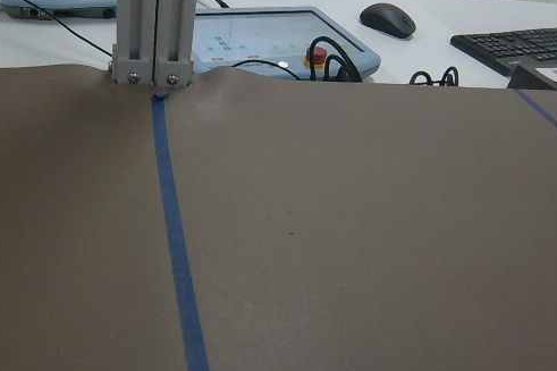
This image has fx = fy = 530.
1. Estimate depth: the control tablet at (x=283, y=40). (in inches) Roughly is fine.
30 in or so.
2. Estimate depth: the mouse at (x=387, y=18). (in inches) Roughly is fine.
37 in or so.
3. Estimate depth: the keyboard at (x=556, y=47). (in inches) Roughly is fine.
38 in or so.
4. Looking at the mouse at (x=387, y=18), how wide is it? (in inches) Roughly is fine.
Best guess: 2 in.
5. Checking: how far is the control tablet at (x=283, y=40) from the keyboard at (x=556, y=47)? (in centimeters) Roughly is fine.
Looks like 56 cm.
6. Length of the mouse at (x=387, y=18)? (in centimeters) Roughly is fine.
It comes to about 10 cm.
